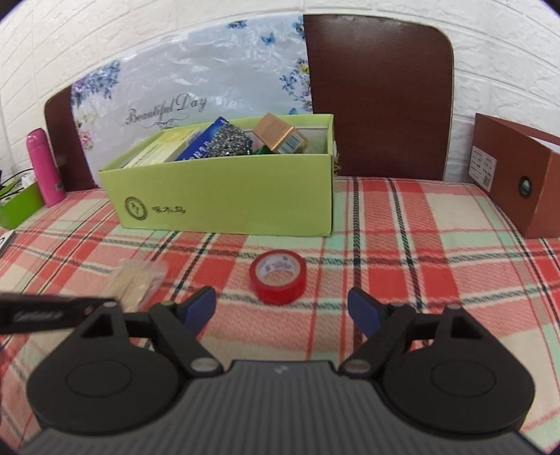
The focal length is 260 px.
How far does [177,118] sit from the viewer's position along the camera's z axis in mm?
375

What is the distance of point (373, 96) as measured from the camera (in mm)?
311

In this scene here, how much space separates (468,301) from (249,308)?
0.604 feet

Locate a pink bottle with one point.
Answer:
(44, 166)

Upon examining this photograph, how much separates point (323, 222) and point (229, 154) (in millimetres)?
111

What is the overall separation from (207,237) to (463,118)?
416 mm

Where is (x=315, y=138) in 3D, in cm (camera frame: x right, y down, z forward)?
(4.9, -12.3, 34.7)

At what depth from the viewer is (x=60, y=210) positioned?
1.328 feet

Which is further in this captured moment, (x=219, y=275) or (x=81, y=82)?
(x=81, y=82)

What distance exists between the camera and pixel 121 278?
0.747ft

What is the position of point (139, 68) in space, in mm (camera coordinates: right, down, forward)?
(-235, -265, 329)

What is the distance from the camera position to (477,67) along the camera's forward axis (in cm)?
25.9

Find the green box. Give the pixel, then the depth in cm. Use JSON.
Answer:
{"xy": [224, 196], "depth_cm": 24.9}

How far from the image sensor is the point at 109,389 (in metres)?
0.039

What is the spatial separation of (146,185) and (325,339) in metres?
0.238

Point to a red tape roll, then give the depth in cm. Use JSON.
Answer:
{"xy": [278, 277], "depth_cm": 20.5}

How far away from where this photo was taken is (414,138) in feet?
1.076

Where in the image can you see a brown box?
[518,182]

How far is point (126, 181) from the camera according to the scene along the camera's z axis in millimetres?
261

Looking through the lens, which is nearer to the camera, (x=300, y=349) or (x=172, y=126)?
(x=300, y=349)

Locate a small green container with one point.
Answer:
(21, 208)

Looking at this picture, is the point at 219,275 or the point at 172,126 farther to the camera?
the point at 172,126
